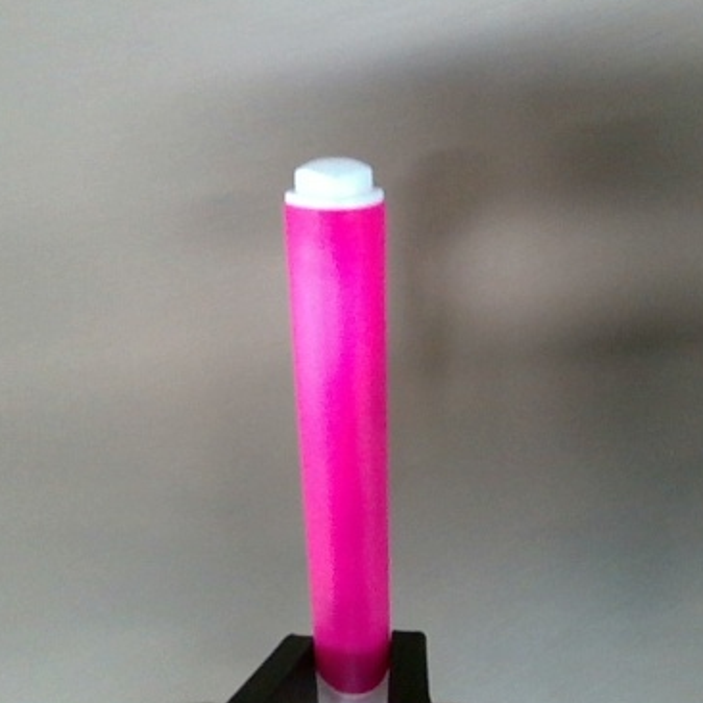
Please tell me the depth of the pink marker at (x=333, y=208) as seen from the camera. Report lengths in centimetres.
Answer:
Around 11 centimetres.
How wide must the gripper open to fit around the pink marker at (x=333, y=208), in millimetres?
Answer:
Around 15 millimetres, I'd say.
